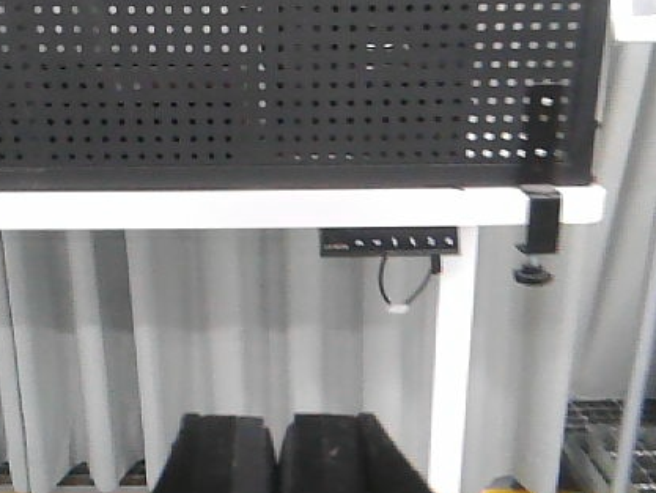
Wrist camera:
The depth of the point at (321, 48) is 693 millimeters.
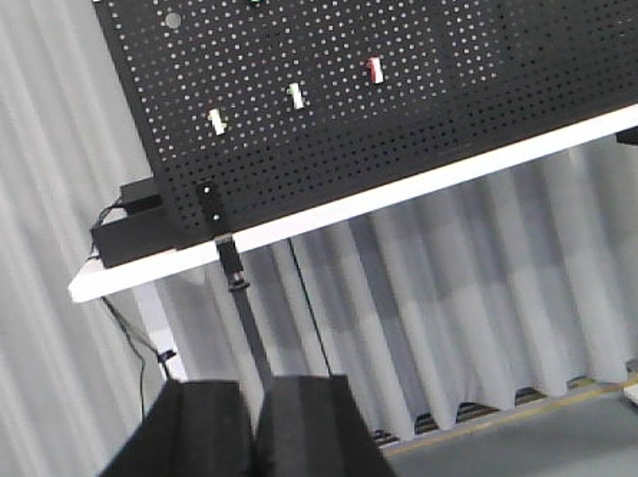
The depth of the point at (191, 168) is 1066 millimeters.
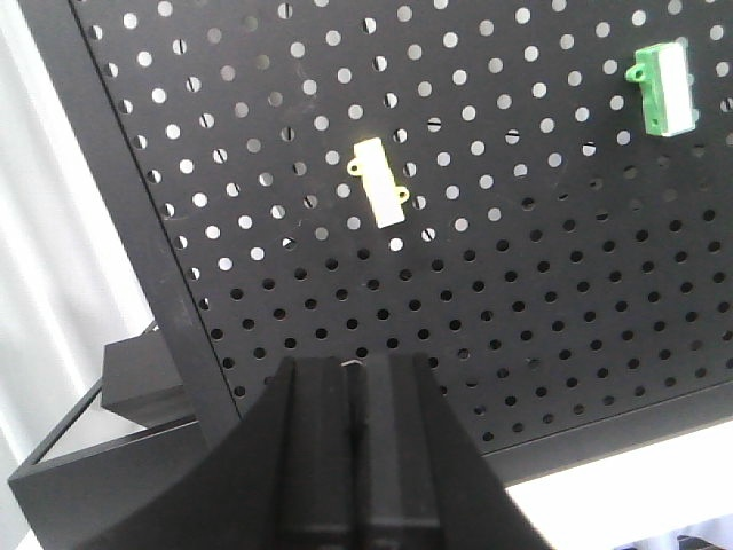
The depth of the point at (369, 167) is 238 millimeters.
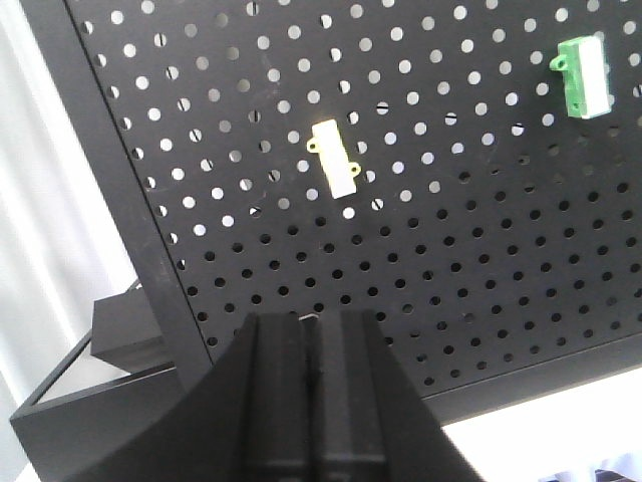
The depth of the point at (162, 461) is 62 millimeters.
